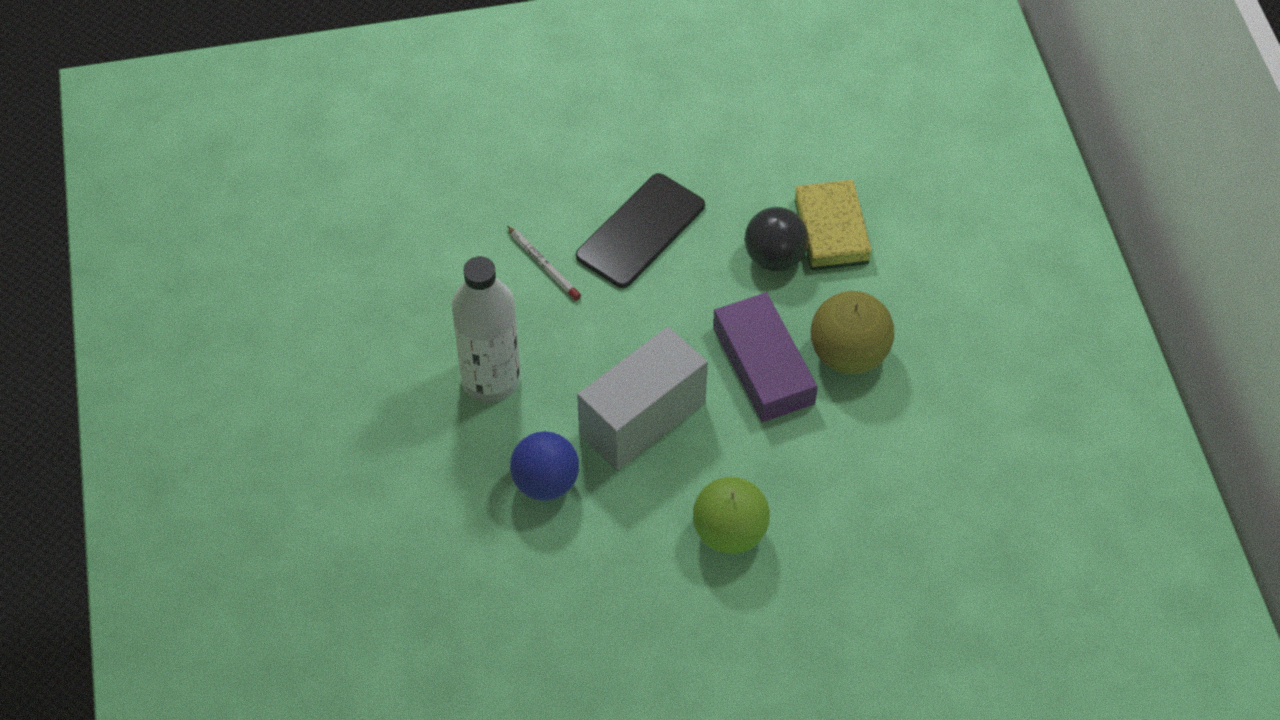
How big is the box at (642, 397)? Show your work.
Physical span ≈ 13.9 cm
Opposite edges: (586, 441), (698, 354)
Apparent span = sqrt((698 - 586)^2 + (441 - 354)^2) = 142 px
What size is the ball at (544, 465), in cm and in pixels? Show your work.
Physical span ≈ 6.5 cm
Opposite edges: (544, 431), (544, 500)
Apparent span = 500 - 431 = 69 px
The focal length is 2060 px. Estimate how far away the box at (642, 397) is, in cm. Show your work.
Distance = focal length * physical span / apparent span = 2060 * 13.9 / 142 = 201.6 cm
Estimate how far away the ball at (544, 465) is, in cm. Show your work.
Distance = focal length * physical span / apparent span = 2060 * 6.5 / 69 = 194.1 cm
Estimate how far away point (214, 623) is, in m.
1.916
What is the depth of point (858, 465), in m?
2.012
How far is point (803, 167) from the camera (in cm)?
222.0
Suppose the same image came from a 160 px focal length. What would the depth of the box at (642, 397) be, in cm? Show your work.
Distance = focal length * physical span / apparent span = 160 * 13.9 / 142 = 15.7 cm
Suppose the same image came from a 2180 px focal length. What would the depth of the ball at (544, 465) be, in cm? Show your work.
Distance = focal length * physical span / apparent span = 2180 * 6.5 / 69 = 205.4 cm
